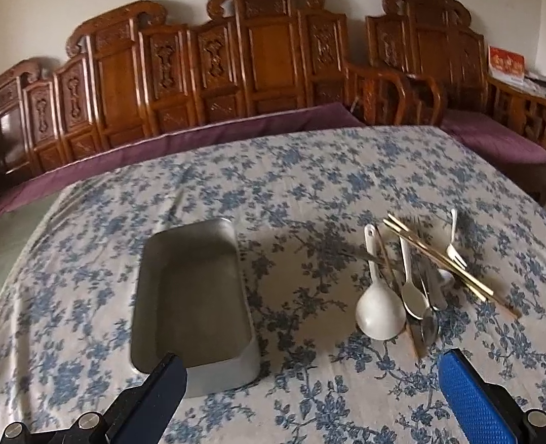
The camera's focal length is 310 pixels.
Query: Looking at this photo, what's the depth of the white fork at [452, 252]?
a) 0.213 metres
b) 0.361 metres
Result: b
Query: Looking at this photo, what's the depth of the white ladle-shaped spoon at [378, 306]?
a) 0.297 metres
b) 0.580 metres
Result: a
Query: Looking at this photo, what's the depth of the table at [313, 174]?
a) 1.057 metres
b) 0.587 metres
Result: b
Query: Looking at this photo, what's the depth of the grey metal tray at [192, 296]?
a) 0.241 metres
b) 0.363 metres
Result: b
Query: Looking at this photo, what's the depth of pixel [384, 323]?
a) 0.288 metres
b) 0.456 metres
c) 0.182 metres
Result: a
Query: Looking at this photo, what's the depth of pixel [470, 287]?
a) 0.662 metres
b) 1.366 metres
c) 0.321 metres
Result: c
